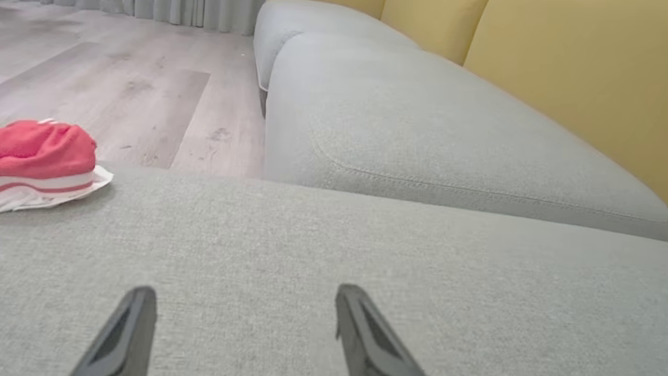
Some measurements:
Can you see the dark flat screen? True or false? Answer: false
Distance, the spot at pixel (x=219, y=67) to the wooden floor at (x=67, y=76)? Measure in feet. Answer: I'd say 2.7 ft.
